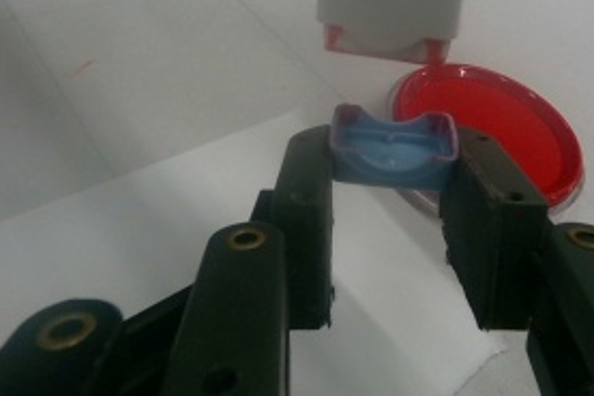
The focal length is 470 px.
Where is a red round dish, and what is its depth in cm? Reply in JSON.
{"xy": [487, 101], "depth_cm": 19.3}
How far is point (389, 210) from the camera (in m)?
0.158
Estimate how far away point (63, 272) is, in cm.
12.1
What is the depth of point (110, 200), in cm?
13.8
